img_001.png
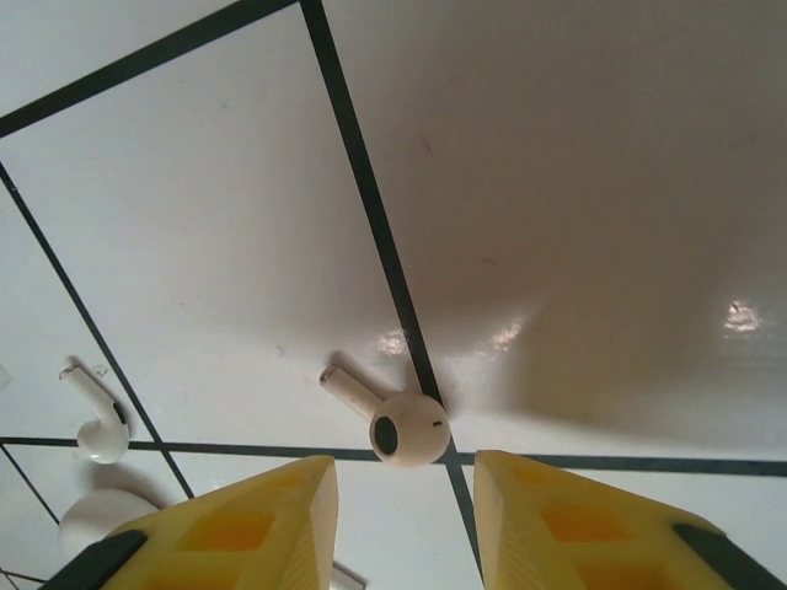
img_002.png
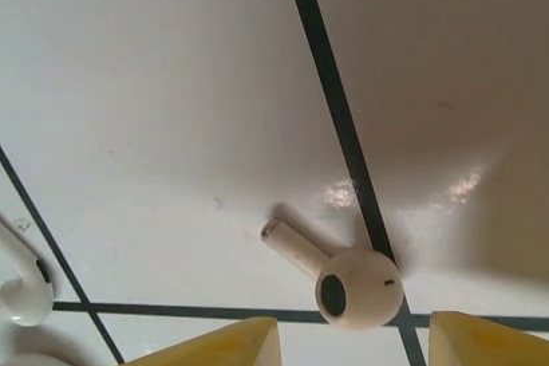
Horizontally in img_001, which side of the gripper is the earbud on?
left
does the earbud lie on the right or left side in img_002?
left
